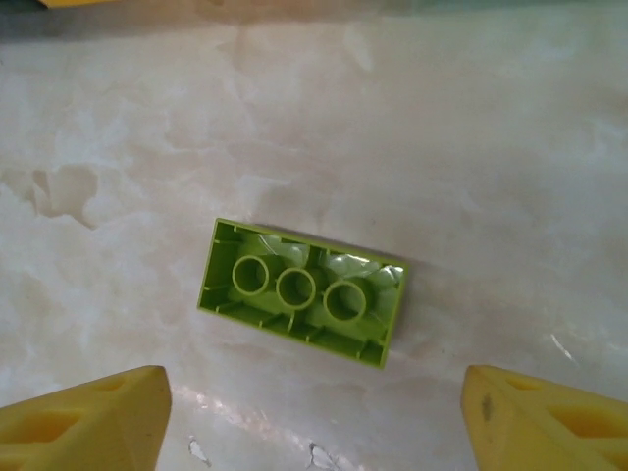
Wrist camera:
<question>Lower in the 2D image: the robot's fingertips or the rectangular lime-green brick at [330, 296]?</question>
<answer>the robot's fingertips</answer>
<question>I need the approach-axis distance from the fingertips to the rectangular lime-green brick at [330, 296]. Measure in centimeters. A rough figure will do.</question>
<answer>3 cm</answer>
